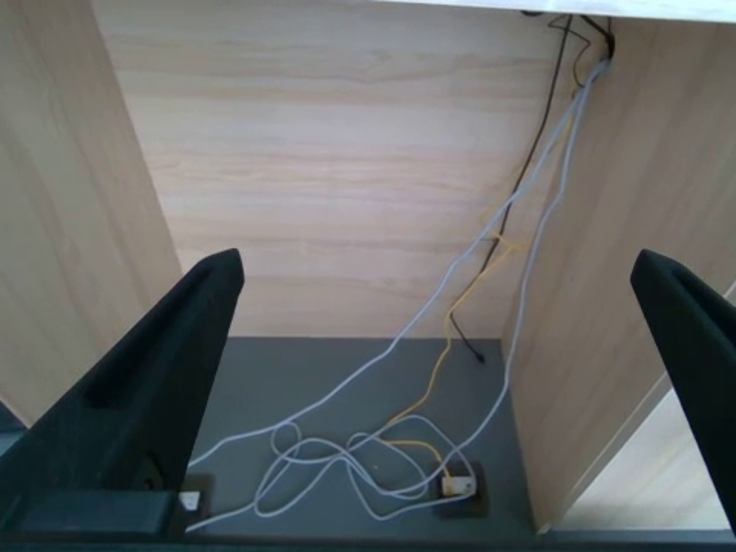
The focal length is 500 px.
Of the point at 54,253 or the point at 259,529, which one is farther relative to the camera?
the point at 259,529

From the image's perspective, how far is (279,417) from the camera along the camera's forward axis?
1.097m

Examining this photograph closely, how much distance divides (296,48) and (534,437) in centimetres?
80.0

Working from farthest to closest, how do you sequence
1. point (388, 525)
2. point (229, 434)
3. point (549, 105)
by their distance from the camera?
point (229, 434)
point (388, 525)
point (549, 105)

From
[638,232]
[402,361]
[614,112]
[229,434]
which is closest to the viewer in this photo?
[638,232]

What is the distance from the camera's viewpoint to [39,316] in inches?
25.57

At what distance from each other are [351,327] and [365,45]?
633 millimetres

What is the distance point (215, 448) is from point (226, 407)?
3.42 inches

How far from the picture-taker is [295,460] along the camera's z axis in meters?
1.041

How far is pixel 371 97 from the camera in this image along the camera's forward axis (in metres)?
0.815

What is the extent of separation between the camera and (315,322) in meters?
1.192

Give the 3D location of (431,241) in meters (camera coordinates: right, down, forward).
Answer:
(0.127, -0.066, 1.014)

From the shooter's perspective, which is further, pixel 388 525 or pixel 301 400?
pixel 301 400

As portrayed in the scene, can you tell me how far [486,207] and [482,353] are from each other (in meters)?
0.386

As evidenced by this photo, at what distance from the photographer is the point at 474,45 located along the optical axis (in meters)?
0.754

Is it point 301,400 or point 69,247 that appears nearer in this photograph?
point 69,247

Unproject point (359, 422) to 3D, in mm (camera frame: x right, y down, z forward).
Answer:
(-16, 311, 1088)

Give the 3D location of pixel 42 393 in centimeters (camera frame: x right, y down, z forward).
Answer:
(-39.7, 14.4, 66.2)

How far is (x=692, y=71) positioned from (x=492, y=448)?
780 mm

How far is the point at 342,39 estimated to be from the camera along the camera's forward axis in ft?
2.483

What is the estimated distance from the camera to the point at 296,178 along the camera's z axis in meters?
0.923

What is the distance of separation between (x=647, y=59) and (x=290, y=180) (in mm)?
576

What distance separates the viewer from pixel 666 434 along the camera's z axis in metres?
0.636
